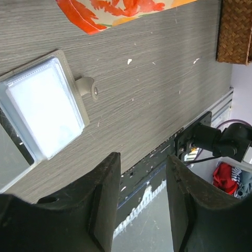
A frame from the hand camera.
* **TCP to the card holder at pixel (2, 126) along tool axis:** 5 cm.
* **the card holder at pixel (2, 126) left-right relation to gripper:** Left.
